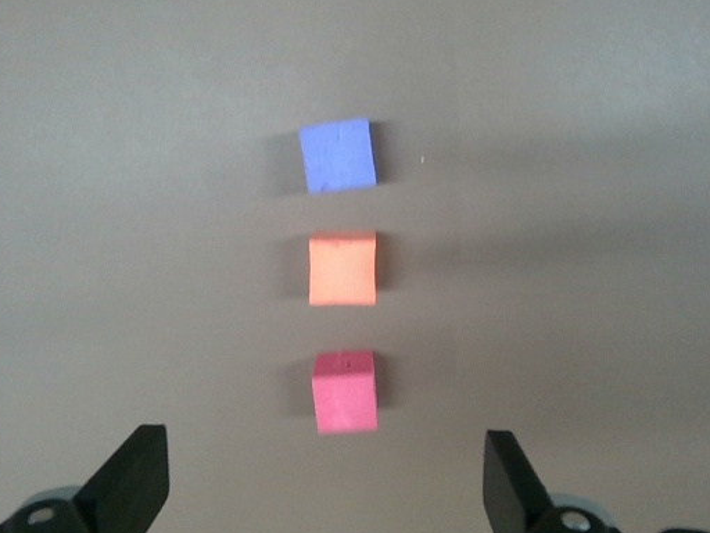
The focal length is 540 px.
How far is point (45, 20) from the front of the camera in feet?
1.664

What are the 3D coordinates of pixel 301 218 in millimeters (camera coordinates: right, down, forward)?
(-54, -49, 548)

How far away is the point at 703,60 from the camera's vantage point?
0.503 metres

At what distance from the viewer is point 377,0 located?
0.497 metres

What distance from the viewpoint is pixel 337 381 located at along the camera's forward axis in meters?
0.523

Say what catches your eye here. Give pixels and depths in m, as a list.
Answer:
- purple cube [336,154]: 0.474 m
- red-pink cube [344,393]: 0.525 m
- orange block [341,269]: 0.500 m

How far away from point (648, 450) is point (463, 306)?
273 millimetres

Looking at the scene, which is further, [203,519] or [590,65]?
[203,519]

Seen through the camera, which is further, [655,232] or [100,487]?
[655,232]

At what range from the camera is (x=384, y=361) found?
0.581 m

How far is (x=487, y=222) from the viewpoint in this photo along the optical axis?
1.785 ft

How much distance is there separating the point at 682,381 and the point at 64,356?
0.674 meters

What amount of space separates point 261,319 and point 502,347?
25.9 centimetres

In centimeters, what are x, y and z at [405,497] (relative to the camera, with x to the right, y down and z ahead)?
(5.8, 26.5, 61.9)

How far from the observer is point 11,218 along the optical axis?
55.3 centimetres

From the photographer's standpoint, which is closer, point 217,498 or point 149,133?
point 149,133

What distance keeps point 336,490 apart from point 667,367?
0.391m

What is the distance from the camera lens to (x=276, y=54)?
1.675 feet
